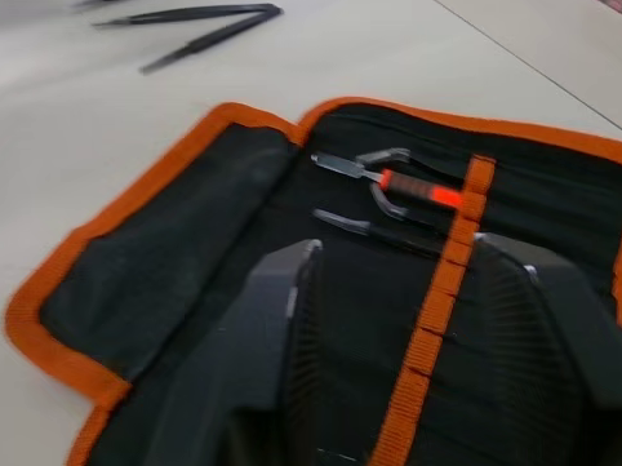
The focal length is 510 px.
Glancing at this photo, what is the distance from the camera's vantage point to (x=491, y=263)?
87mm

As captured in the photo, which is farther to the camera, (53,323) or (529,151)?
(529,151)

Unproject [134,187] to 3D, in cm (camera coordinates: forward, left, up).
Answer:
(21.5, 7.2, 1.9)

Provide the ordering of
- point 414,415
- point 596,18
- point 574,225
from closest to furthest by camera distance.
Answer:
1. point 414,415
2. point 574,225
3. point 596,18

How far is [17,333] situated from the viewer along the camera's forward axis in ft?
0.575

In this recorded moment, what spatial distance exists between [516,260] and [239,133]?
0.611 feet

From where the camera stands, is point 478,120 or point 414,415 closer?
point 414,415

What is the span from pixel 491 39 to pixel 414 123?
0.113 metres

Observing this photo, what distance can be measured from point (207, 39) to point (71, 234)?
172 mm

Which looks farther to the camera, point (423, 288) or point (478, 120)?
point (478, 120)

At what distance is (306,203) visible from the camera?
221 millimetres

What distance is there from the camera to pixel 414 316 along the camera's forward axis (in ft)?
0.598

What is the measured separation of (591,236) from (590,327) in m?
0.156

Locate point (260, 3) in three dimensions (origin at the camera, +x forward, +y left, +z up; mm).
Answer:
(346, 35, 158)

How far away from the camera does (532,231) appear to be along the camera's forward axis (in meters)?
0.201

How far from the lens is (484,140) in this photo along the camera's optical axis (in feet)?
0.768

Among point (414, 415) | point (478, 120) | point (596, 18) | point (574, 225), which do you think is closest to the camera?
point (414, 415)

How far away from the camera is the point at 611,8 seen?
331mm

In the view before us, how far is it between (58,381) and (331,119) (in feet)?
0.533

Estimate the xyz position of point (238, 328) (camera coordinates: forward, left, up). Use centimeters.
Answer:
(6.9, 1.0, -1.3)

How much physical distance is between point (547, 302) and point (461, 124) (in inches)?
7.51

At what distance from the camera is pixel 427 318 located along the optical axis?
0.181 m

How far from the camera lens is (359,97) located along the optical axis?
26.5 cm
